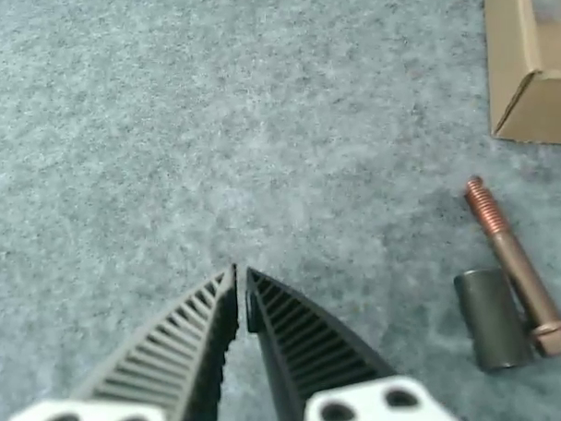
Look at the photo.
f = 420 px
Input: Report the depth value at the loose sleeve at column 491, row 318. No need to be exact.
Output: 6 inches
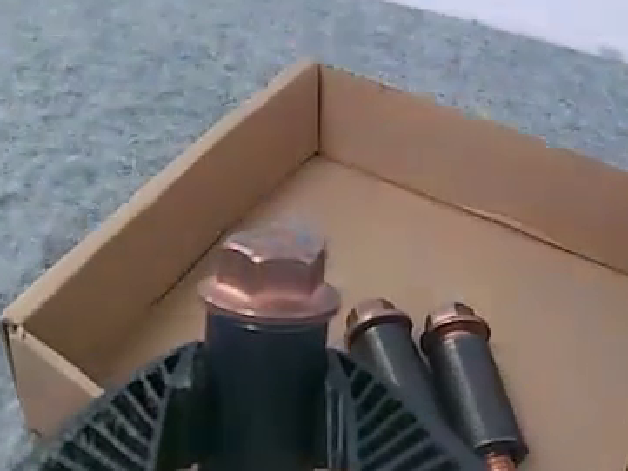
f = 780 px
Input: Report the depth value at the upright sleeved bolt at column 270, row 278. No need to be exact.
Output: 4 inches
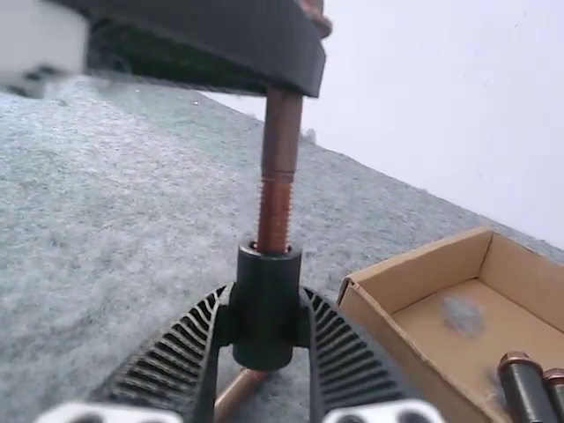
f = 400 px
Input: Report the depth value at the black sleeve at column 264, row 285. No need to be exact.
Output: 4 inches
